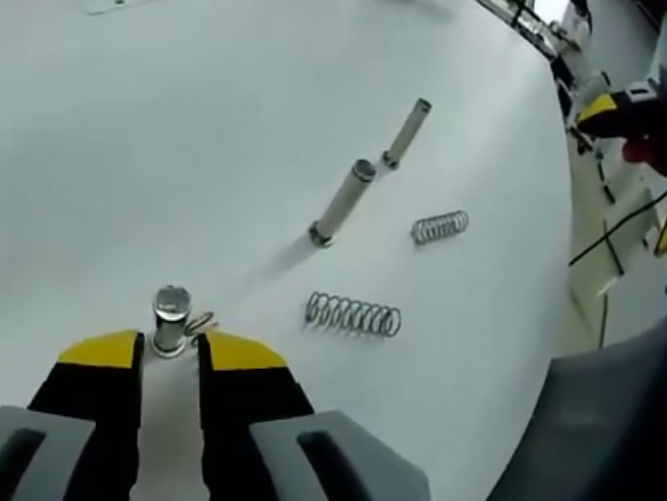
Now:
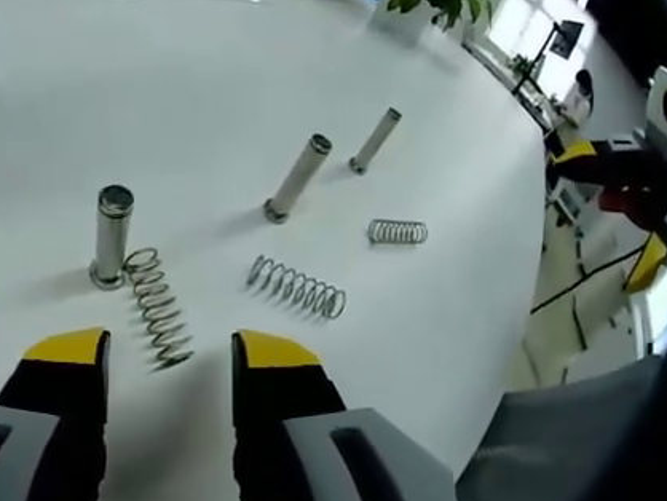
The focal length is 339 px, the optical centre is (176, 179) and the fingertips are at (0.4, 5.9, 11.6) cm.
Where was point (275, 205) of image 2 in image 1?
[320, 229]
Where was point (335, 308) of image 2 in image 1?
[392, 327]
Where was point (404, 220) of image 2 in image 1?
[445, 213]
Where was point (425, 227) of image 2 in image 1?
[465, 214]
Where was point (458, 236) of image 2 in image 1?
[494, 212]
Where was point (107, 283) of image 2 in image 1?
[169, 352]
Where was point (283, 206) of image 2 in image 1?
[328, 230]
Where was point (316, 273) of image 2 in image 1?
[369, 296]
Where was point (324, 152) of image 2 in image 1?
[368, 179]
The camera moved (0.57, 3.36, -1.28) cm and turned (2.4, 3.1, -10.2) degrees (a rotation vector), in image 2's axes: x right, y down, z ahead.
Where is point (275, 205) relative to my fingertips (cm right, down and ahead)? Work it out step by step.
Same point in image 1: (320, 229)
Lens distortion: too large to triangulate
Depth ≈ 18.6 cm
Right of the camera ≈ 5.6 cm
Down from the camera ≈ 1.5 cm
From the fingertips = (right, down, depth) - fingertips = (5.6, 1.5, 18.6) - (0.4, 5.9, 11.6) = (5.2, -4.4, 7.0) cm
Would the fingertips close on that exact spot? no
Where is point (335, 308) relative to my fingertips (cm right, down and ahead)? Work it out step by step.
Same point in image 1: (392, 327)
Lens distortion: too large to triangulate
Depth ≈ 15.9 cm
Right of the camera ≈ 8.6 cm
Down from the camera ≈ 7.0 cm
From the fingertips = (right, down, depth) - fingertips = (8.6, 7.0, 15.9) - (0.4, 5.9, 11.6) = (8.2, 1.1, 4.3) cm
Would the fingertips close on that exact spot? no
